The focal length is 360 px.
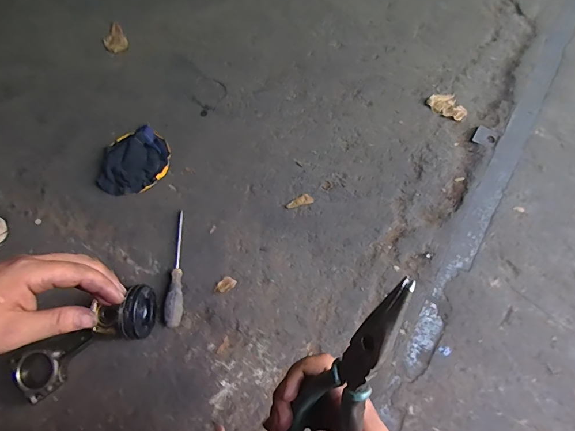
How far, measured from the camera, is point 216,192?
0.797m

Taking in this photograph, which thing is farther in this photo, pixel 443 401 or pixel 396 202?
pixel 396 202

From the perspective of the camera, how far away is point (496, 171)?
2.521 feet

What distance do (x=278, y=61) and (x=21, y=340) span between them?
85.3 centimetres

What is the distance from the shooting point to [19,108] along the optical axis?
41.83 inches

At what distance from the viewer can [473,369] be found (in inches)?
24.37

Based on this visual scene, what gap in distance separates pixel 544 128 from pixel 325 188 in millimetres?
519

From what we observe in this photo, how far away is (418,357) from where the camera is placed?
0.627 m

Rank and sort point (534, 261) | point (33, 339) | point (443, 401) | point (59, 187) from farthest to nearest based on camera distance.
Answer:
point (59, 187)
point (534, 261)
point (443, 401)
point (33, 339)

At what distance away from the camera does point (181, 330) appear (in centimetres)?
67.6

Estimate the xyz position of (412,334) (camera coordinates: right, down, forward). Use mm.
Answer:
(223, 213, 638)

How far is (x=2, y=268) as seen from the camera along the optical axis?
0.928ft

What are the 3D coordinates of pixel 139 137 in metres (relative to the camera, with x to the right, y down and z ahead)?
(-0.352, -0.185, 0.850)

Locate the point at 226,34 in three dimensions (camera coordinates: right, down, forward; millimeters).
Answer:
(-170, -503, 987)

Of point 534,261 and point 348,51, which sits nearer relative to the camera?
point 534,261

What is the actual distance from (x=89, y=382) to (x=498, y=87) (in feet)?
3.599

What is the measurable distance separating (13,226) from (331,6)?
1.003 meters

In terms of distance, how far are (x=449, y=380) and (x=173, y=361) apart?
1.601 feet

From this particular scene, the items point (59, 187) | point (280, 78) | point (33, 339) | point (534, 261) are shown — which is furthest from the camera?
point (280, 78)

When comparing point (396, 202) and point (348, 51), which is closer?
point (396, 202)

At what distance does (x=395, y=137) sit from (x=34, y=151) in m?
0.896

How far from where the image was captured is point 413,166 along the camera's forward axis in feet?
2.597

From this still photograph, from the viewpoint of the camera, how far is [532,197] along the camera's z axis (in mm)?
745
